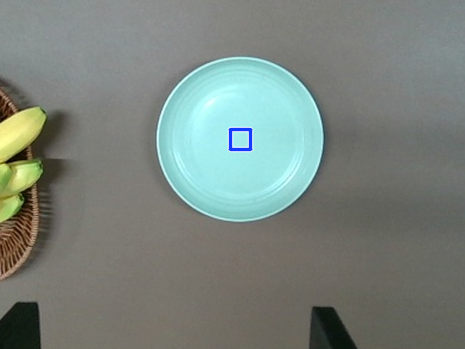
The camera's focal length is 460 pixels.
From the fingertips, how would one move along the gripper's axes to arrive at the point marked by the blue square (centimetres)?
5.3 cm right, then 5.0 cm up, then 41.1 cm forward

